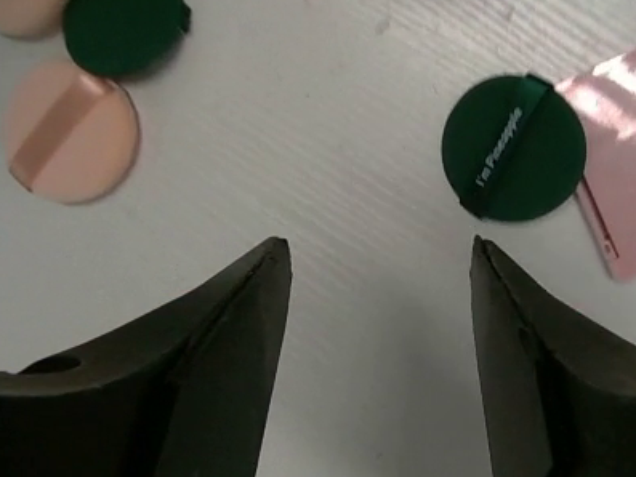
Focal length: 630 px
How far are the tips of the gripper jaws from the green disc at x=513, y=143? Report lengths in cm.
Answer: ~8.6 centimeters
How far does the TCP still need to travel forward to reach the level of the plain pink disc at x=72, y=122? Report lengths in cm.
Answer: ~9.6 centimeters
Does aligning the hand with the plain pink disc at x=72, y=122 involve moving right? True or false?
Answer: False
